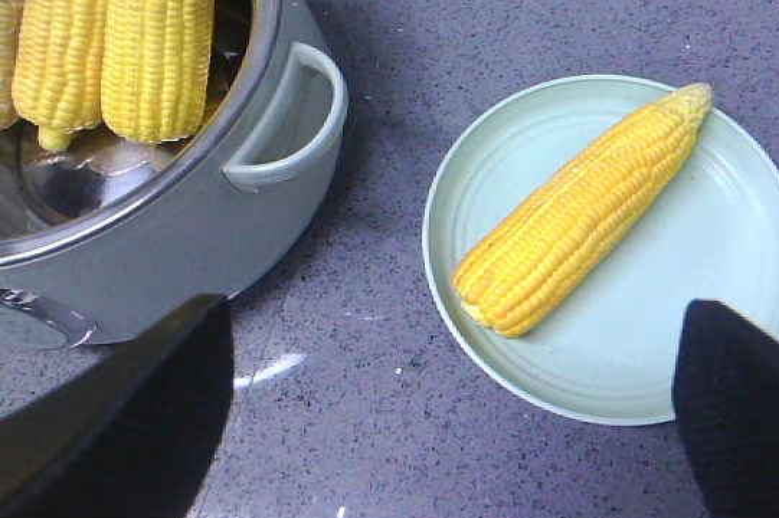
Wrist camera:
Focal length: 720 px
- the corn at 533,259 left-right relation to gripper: Right
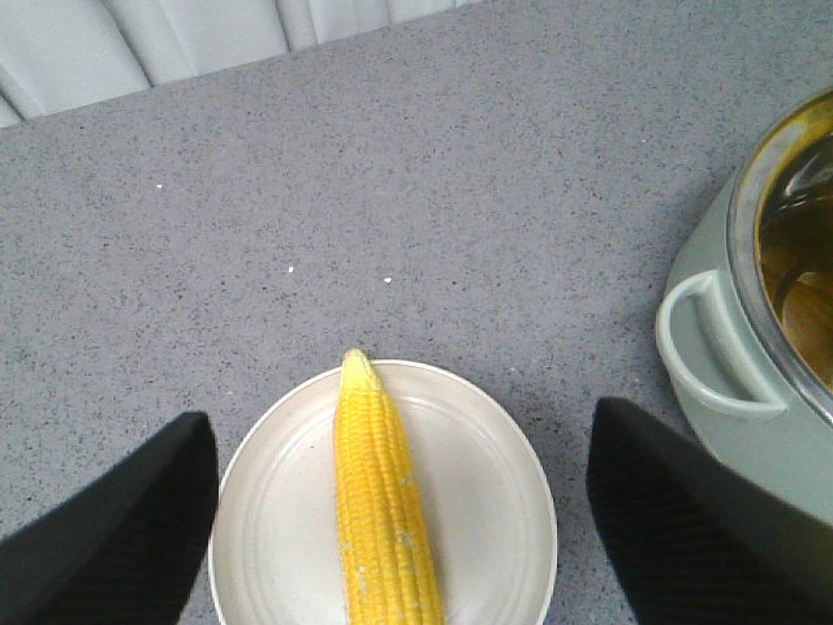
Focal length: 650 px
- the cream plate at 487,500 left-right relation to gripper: Right
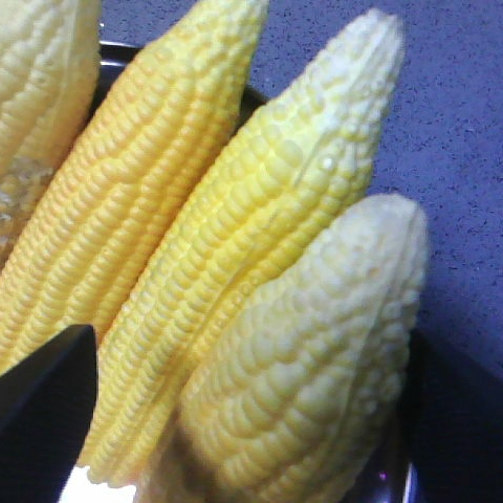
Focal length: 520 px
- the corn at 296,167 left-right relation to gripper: Right
